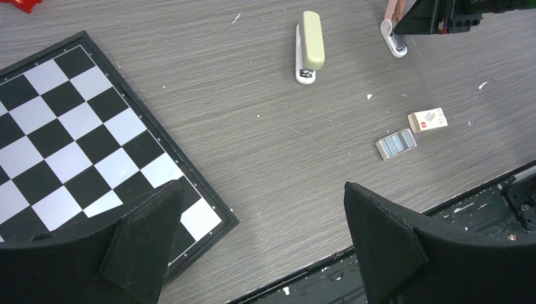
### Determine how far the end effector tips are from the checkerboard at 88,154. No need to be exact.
about 26 centimetres

